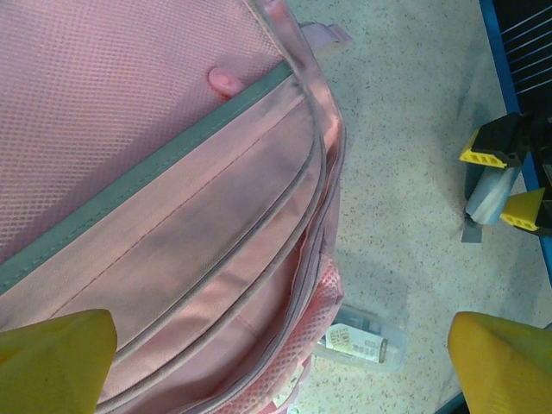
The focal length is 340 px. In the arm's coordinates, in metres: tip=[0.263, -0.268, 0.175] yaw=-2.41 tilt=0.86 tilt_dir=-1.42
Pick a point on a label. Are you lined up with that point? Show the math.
Label: pixel (362, 341)
Going straight down, the gripper lands at: (187, 307)
Gap right in the image: about 0.173 m
Gap up in the image: about -0.038 m
Image right, in the arm's axes = (cos(yaw), sin(yaw)) = (cos(-2.41), sin(-2.41)) = (-0.744, -0.668)
Image up, in the arm's axes = (-sin(yaw), cos(yaw)) = (0.668, -0.744)
Move = gap right * image right + gap up * image up = 0.173 * (-0.744, -0.668) + (-0.038) * (0.668, -0.744) = (-0.154, -0.087) m
New position = tip + move = (0.263, -0.268) + (-0.154, -0.087) = (0.109, -0.355) m
Distance to move = sqrt((-0.154)^2 + (-0.087)^2) = 0.177 m
Lined up (within 0.02 m)? 0.177 >= 0.02, so no
